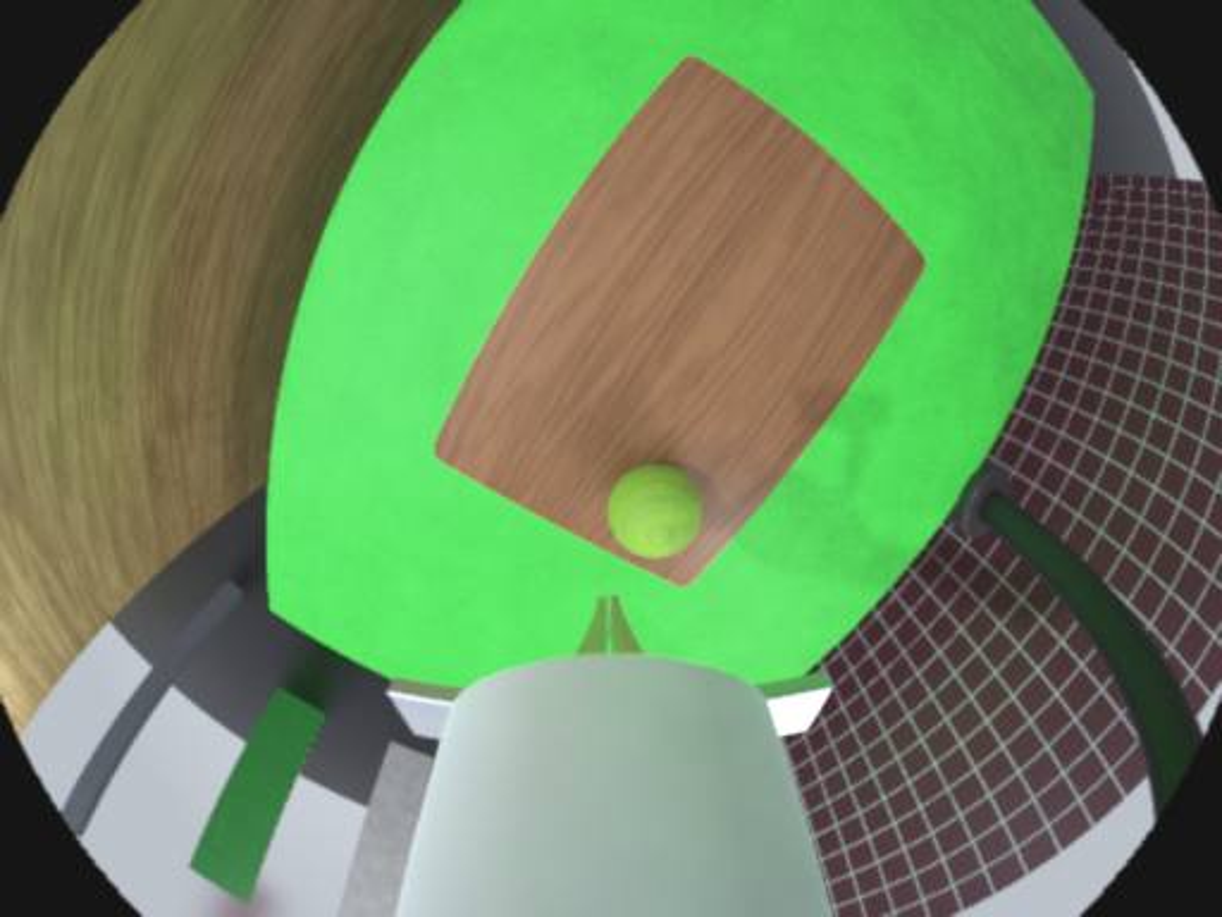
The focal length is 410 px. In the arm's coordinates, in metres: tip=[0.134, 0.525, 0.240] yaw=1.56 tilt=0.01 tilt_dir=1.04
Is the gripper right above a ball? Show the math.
Ball: pixel (655, 509)
Going straight down, the gripper lands at: (603, 425)
Offset right in the picture: about 0.031 m
Offset up in the picture: about -0.036 m
Picture right, in the arm's axes = (cos(yaw), sin(yaw)) = (cos(1.56), sin(1.56)) = (0.011, 1.000)
Picture up, in the arm's axes = (-sin(yaw), cos(yaw)) = (-1.000, 0.011)
Move = offset right * picture right + offset up * picture up = 0.031 * (0.011, 1.000) + (-0.036) * (-1.000, 0.011) = (0.036, 0.031) m
Target = tip + move = (0.134, 0.525) + (0.036, 0.031) = (0.170, 0.556) m
Distance to move = sqrt(0.036^2 + 0.031^2) = 0.048 m
Lined up (within 0.02 m)? 0.048 >= 0.02, so no
